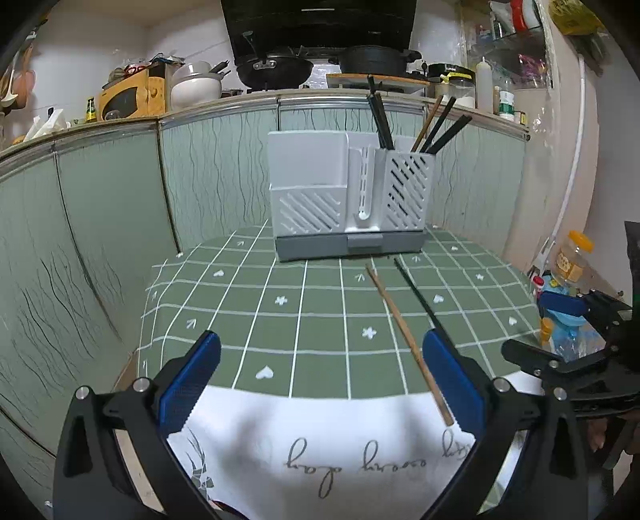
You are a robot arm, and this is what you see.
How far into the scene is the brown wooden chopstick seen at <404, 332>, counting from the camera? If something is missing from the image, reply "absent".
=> ~236 mm
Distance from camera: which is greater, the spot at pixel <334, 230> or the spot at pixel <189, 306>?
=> the spot at pixel <334, 230>
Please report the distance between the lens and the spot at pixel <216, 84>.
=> ~615 mm
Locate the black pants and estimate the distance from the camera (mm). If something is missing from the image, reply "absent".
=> absent
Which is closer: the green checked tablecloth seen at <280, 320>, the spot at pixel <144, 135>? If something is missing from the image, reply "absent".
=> the green checked tablecloth seen at <280, 320>
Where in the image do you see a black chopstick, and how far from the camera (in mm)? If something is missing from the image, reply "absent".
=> <416, 292>, 293 mm
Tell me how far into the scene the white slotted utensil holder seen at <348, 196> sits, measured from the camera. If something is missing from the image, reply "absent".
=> ~330 mm
